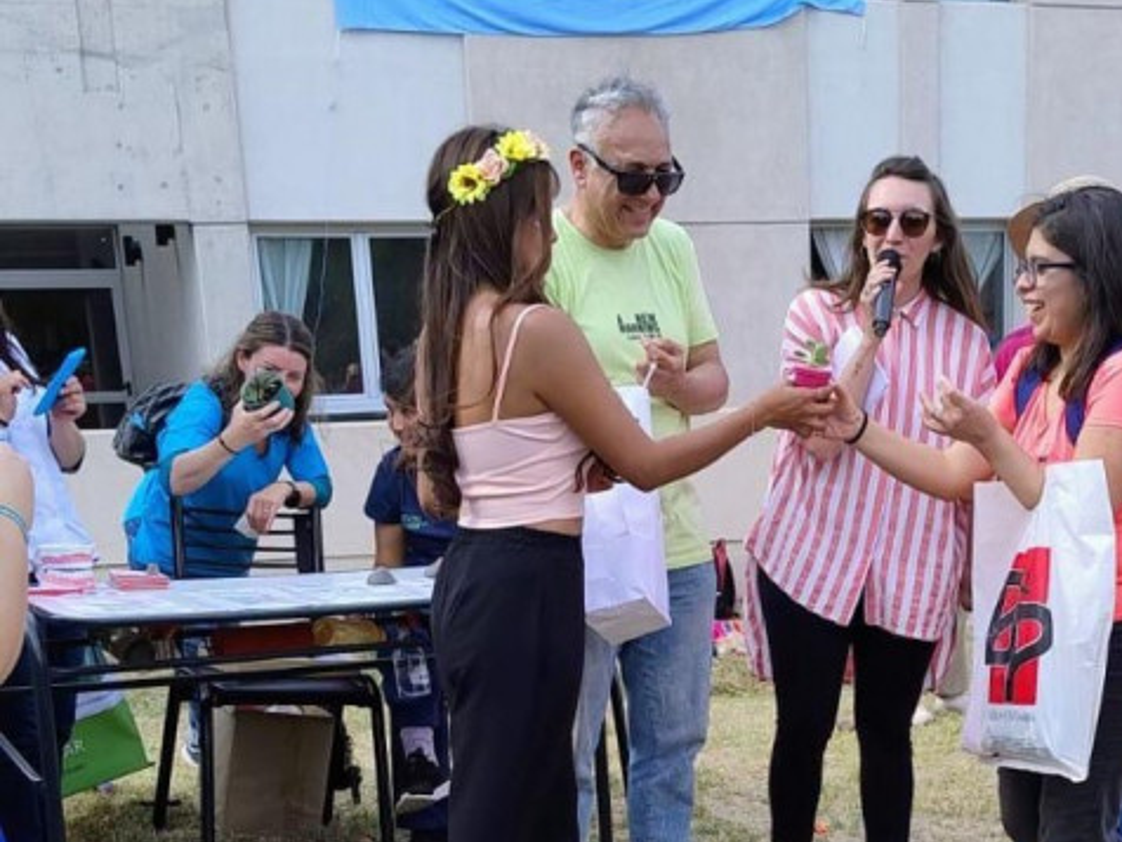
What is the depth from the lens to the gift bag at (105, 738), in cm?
419.9
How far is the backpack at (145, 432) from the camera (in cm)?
450.8
